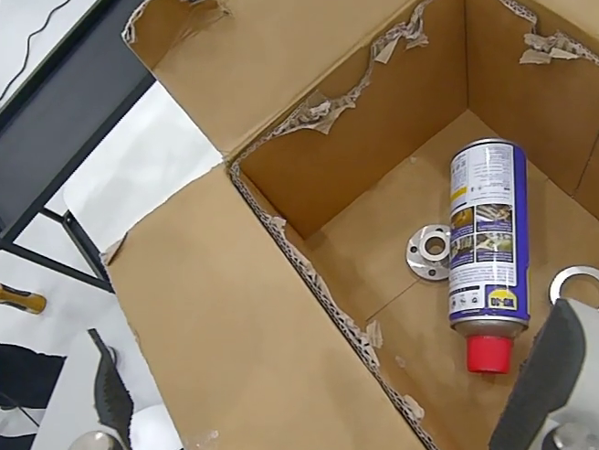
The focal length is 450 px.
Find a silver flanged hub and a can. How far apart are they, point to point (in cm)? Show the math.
Silver flanged hub: pixel (427, 252), depth ≈ 42.5 cm
Can: pixel (488, 172), depth ≈ 37.5 cm
Gap in the image plane ≈ 7.8 cm
Depth gap = 42.5 − 37.5 = 5.0 cm
Straight-line distance = √(gap in the image plane² + depth gap²) = √(7.8² + 5.0²) = 9.3 cm
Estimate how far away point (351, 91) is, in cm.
36.3
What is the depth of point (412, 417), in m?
0.251
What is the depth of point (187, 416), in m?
0.271
